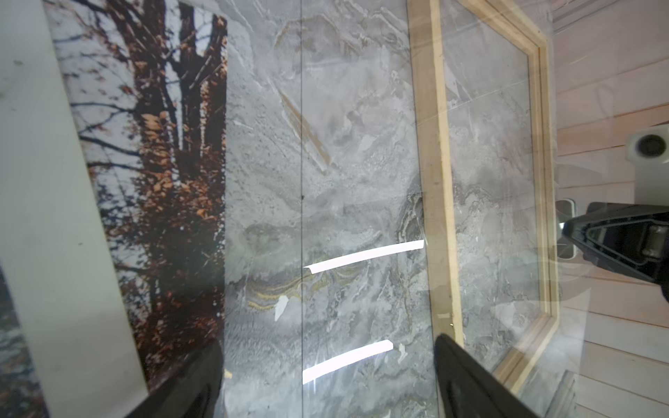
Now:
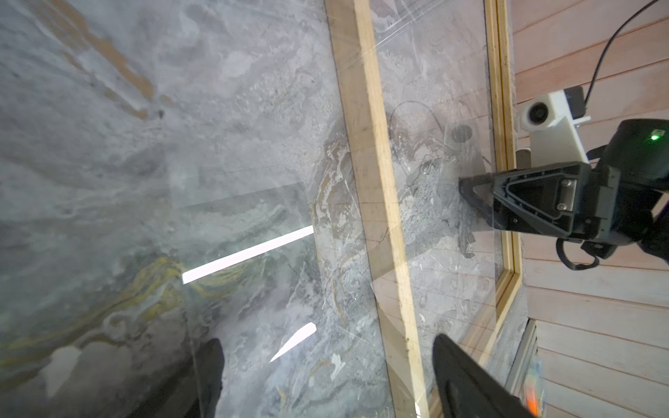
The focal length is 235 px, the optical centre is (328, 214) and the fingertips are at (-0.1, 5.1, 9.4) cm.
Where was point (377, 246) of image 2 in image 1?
[437, 267]
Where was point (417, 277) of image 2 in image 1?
[462, 300]
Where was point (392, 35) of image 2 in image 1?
[454, 112]
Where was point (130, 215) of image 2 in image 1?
[314, 228]
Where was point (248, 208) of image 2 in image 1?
[363, 230]
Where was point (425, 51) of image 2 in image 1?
[477, 121]
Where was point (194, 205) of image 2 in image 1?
[339, 226]
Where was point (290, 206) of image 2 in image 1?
[384, 232]
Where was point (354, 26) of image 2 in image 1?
[435, 105]
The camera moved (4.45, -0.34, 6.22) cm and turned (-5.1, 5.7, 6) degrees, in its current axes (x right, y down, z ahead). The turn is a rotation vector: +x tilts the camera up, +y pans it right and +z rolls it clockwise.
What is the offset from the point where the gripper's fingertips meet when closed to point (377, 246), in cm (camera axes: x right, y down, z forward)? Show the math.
Match in image 1: (437, 267)
Lens distortion: small
Corrected for the turn = (437, 267) rotated by (5.1, -5.7, -6) degrees = (412, 234)
Disparity in x = 412 - 377 = 35 px
Pixels from centre = 412 - 328 = 84 px
Depth = (focal length * move right - pixels from centre * move ahead) / disparity = (235 * 4.45 - 84 * 6.22) / 35 = (1045.75 - 522.48) / 35 = 523.27 / 35 = 15.0 cm
Right of the camera ~ 3.1 cm
Down from the camera ~ 1.9 cm
Offset = (right, down, depth) - fingertips = (3.1, 1.9, 15.0) - (-0.1, 5.1, 9.4) = (3.2, -3.2, 5.6) cm
If I closed now, would that point be between the fingertips? no
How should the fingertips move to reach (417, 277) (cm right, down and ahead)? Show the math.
Match in image 1: (462, 300)
Lens distortion: small
Corrected for the turn = (462, 300) rotated by (5.1, -5.7, -6) degrees = (436, 261)
Disparity in x = 436 - 417 = 19 px
Pixels from centre = 436 - 328 = 108 px
Depth = (focal length * move right - pixels from centre * move ahead) / disparity = (235 * 4.45 - 108 * 6.22) / 19 = (1045.75 - 671.76) / 19 = 373.99 / 19 = 19.7 cm
Right of the camera ~ 7.5 cm
Down from the camera ~ 4.9 cm
Offset = (right, down, depth) - fingertips = (7.5, 4.9, 19.7) - (-0.1, 5.1, 9.4) = (7.6, -0.2, 10.3) cm
If I closed now, would that point be between the fingertips? no
